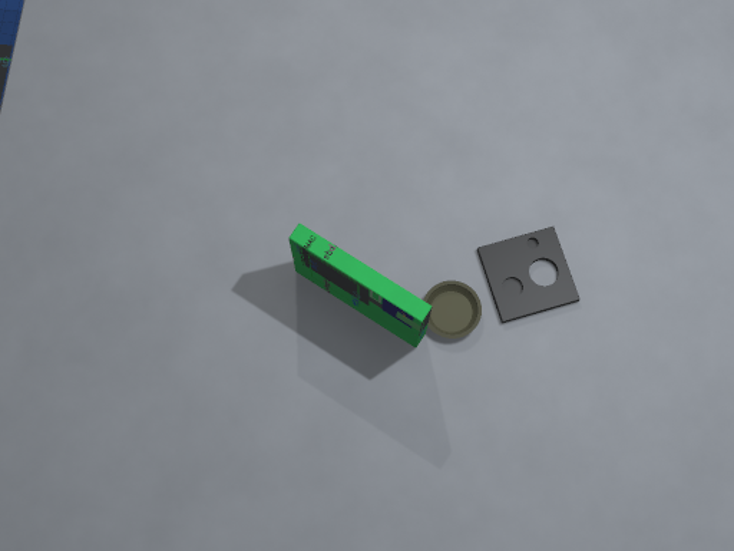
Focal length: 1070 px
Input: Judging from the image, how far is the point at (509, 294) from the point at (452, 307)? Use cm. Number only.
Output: 5.8
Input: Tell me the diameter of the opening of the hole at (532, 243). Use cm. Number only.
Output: 1.2
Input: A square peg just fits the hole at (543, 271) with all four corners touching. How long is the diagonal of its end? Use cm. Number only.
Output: 2.9
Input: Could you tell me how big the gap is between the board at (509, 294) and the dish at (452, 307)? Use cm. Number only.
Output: 1.6
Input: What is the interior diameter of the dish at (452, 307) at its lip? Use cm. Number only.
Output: 5.0
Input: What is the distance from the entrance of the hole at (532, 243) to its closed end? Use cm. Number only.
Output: 0.6
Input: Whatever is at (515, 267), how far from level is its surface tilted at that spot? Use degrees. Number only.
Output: 0
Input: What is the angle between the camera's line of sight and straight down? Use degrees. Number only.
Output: 16
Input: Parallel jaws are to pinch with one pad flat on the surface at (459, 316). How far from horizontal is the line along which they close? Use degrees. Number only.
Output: 90
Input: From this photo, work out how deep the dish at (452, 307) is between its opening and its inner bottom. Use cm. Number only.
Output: 0.9
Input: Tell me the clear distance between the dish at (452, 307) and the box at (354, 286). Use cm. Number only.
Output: 0.4
